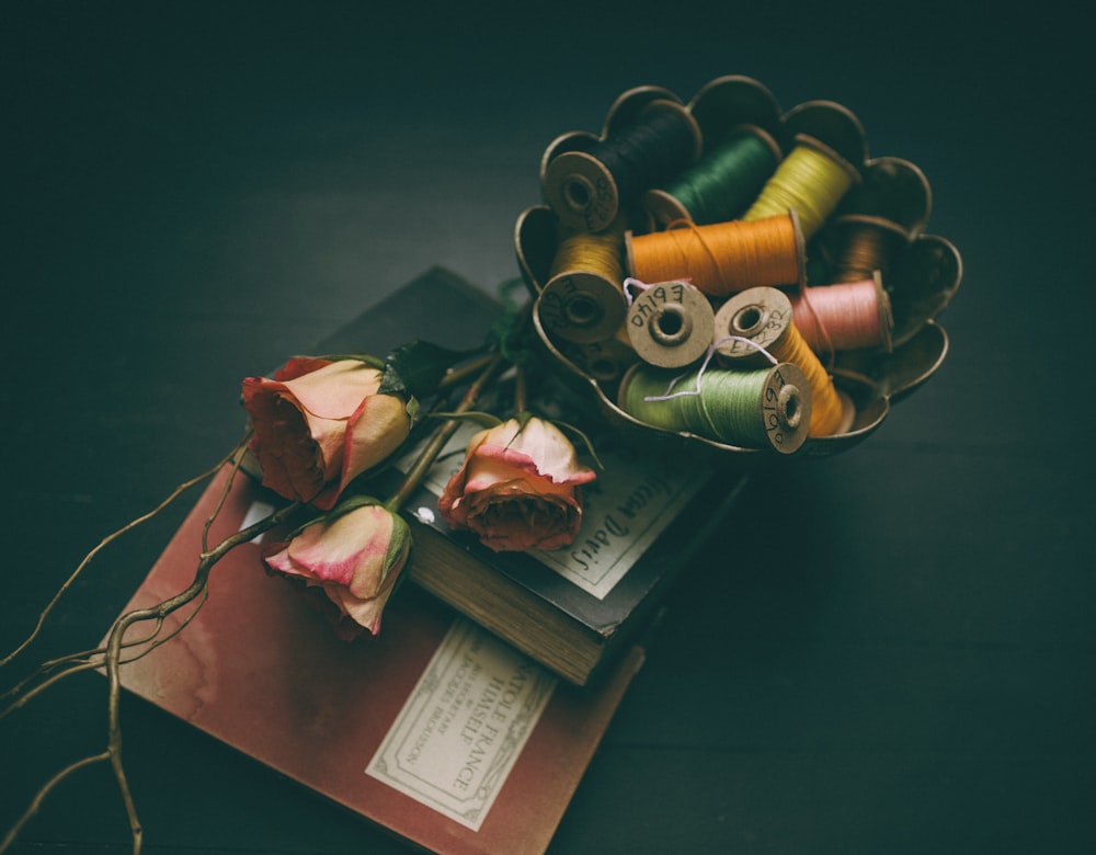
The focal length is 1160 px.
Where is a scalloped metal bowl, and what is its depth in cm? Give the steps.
Position in the image: (872, 197)
Edges: (514, 234), (955, 289)
Size in the image = √((955 − 514)² + (289 − 234)²) = 444 px
Real size ≈ 17.2 cm
Depth = focal length × real size ÷ size in the image = 1160 × 17.2 ÷ 444 = 44.9 cm
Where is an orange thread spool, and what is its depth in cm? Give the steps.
Position in the image: (721, 254)
Edges: (627, 257), (805, 250)
Size in the image = √((805 − 627)² + (257 − 250)²) = 178 px
Real size ≈ 6.5 cm
Depth = focal length × real size ÷ size in the image = 1160 × 6.5 ÷ 178 = 42.4 cm
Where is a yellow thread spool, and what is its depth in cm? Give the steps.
Position in the image: (783, 346)
Edges: (729, 299), (849, 424)
Size in the image = √((849 − 729)² + (424 − 299)²) = 173 px
Real size ≈ 6.2 cm
Depth = focal length × real size ÷ size in the image = 1160 × 6.2 ÷ 173 = 41.6 cm
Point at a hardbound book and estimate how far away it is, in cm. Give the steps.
Position in the image: (609, 537)
Edges: (376, 307), (646, 626)
Size in the image = √((646 − 376)² + (626 − 307)²) = 418 px
Real size ≈ 15.8 cm
Depth = focal length × real size ÷ size in the image = 1160 × 15.8 ÷ 418 = 43.8 cm
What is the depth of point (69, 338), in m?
0.516
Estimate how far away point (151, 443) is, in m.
0.503
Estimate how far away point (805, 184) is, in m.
0.441
